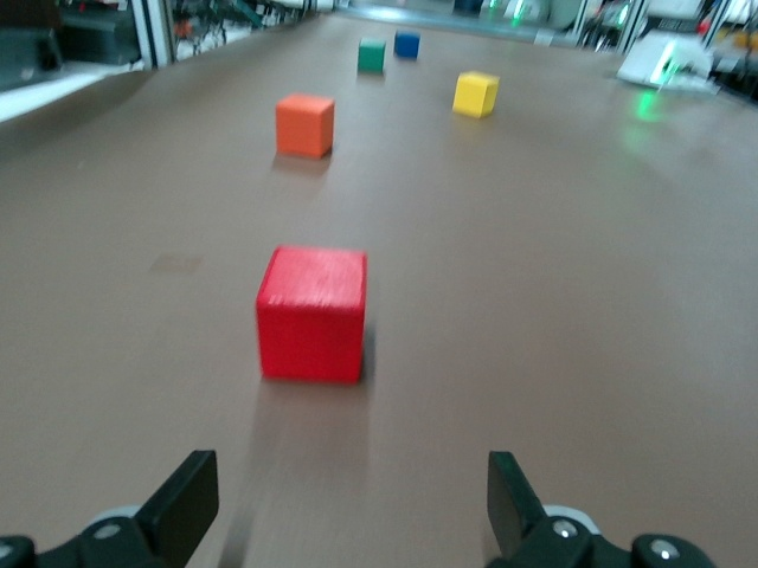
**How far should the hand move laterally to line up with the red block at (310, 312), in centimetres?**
2.2 cm to the left, roughly.

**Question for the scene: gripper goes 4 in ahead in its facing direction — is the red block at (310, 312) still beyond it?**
no

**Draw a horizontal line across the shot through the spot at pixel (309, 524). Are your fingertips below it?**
No.

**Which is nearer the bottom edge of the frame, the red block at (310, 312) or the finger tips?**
The finger tips are closer to the bottom edge than the red block at (310, 312).

